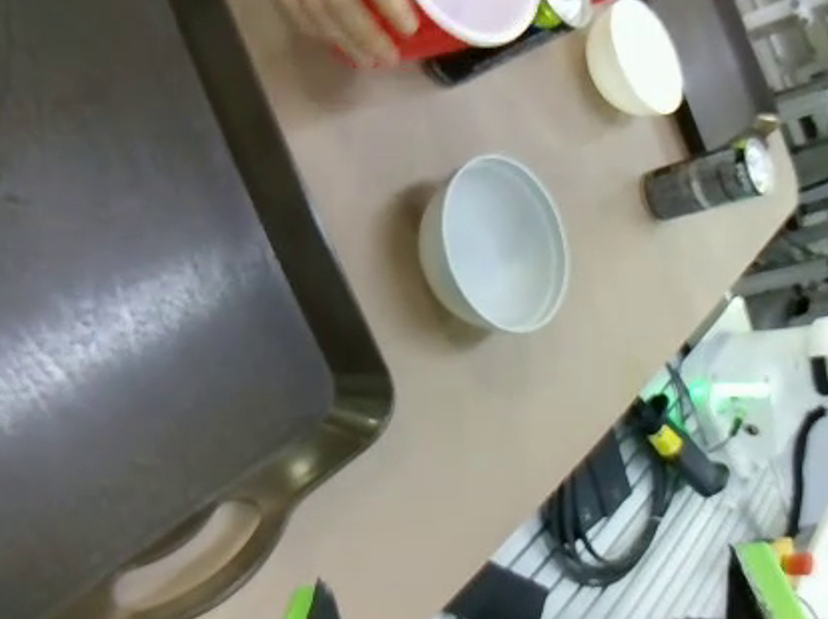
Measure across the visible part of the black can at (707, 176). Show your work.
Physical span: about 4.4 cm
Edge pixels: (701, 157), (717, 205)
Span in pixels = sqrt((717 - 701)^2 + (205 - 157)^2) = 51 px
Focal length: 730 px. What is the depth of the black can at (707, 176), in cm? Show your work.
Depth = focal length * physical span / span in pixels = 730 * 4.4 / 51 = 63.0 cm
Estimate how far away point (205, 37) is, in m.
0.35
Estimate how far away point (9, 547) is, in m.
0.26
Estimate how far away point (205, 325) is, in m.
0.36
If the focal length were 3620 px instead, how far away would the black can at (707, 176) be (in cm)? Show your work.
Depth = focal length * physical span / span in pixels = 3620 * 4.4 / 51 = 312.3 cm
